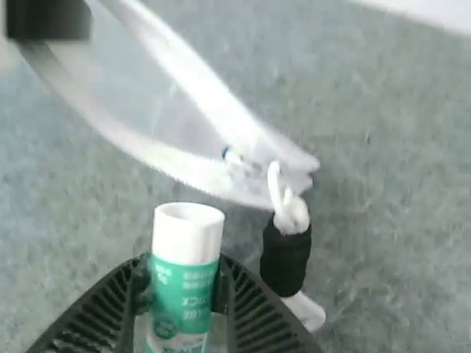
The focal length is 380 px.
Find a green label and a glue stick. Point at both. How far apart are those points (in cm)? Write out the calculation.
Green label: at (176, 337), depth ≈ 12.1 cm
Glue stick: at (187, 228), depth ≈ 11.3 cm
Offset across the image ≈ 3.5 cm
Depth offset = 12.1 - 11.3 = 0.8 cm
Total distance = √(offset across the image² + depth offset²) = √(3.5² + 0.8²) = 3.6 cm
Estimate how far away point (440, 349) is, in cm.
23.3
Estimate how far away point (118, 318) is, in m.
0.10
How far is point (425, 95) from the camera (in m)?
0.35
